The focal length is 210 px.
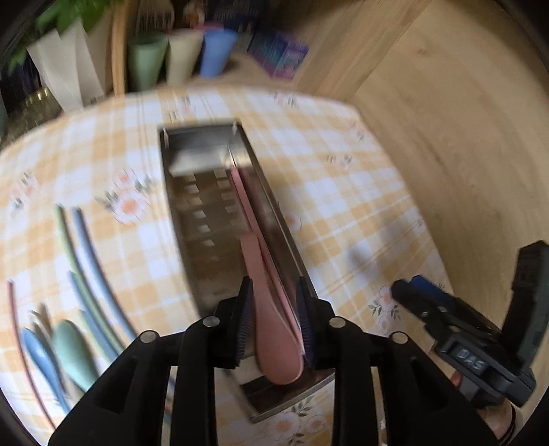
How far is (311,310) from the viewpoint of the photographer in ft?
0.293

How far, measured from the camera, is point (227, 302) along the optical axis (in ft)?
0.313

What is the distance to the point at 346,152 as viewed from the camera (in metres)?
0.356

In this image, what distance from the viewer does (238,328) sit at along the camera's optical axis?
0.250 ft

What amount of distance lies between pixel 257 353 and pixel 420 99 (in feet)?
1.764

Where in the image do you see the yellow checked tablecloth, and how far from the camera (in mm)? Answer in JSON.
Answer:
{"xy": [343, 192], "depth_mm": 301}

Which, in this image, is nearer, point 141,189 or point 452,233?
point 141,189

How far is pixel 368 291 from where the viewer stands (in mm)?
244

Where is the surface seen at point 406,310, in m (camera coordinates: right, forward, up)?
(0.203, 0.258, -0.126)

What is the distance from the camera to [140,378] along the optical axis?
0.044 metres

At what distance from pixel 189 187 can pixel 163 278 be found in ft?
0.327

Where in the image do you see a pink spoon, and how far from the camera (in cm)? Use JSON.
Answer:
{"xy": [278, 360], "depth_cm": 15.7}

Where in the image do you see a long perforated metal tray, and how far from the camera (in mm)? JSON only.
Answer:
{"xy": [199, 144], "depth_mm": 225}

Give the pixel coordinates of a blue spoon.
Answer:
(34, 347)

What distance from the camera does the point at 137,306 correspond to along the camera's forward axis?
0.481ft

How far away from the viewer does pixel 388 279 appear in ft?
0.876

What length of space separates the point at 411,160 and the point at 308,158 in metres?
0.281

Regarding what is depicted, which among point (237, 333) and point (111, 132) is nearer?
point (237, 333)

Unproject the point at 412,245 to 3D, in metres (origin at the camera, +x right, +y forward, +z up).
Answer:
(0.255, 0.325, -0.032)

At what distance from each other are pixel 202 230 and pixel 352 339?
16.9 cm

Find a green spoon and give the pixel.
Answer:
(74, 350)

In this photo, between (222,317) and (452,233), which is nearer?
(222,317)
